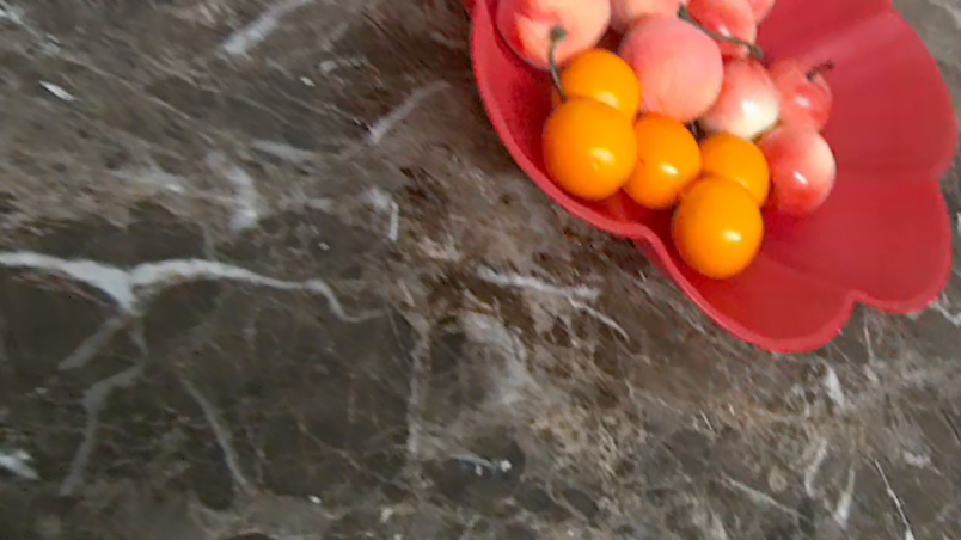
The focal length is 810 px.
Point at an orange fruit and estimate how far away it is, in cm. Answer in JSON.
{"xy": [720, 219], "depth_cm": 28.5}
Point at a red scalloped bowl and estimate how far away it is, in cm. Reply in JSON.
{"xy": [871, 249], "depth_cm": 32.1}
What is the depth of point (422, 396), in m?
0.244
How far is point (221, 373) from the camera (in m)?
0.220
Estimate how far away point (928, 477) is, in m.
0.331
